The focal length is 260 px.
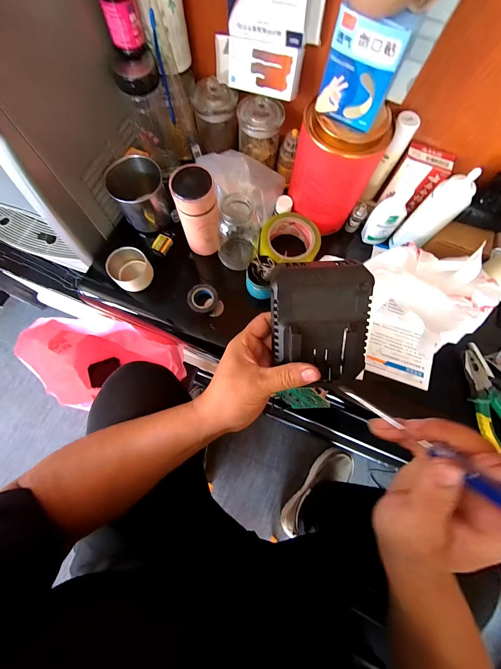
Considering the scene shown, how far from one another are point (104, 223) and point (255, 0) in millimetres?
384

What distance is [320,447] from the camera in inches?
30.03

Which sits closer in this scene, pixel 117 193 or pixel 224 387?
pixel 224 387

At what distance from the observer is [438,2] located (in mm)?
271

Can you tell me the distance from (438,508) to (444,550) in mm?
31

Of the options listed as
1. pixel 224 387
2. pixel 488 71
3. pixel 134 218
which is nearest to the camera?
pixel 224 387

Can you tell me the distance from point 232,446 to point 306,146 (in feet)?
2.45

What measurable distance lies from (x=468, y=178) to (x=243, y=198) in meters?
0.31

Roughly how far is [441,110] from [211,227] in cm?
37.0

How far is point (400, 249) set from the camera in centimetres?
41.1

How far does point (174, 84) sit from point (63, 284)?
42.7 centimetres

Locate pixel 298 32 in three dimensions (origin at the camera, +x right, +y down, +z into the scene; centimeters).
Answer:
(6.3, -39.7, 34.1)

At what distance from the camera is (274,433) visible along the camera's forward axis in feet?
2.58

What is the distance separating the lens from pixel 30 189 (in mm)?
345

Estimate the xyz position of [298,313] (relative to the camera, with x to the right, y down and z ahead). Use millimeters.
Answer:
(45, -20, 243)

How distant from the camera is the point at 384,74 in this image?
0.28 m

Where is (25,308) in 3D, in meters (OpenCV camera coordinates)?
(-0.727, -0.083, 0.836)

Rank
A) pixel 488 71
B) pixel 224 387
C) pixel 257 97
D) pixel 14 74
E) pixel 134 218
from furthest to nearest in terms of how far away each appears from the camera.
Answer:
pixel 134 218 → pixel 257 97 → pixel 488 71 → pixel 14 74 → pixel 224 387

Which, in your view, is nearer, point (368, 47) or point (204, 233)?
point (368, 47)

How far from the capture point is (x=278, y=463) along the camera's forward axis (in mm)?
768

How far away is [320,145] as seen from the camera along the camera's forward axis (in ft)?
1.20

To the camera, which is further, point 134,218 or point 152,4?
point 134,218

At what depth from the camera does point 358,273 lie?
8.98 inches
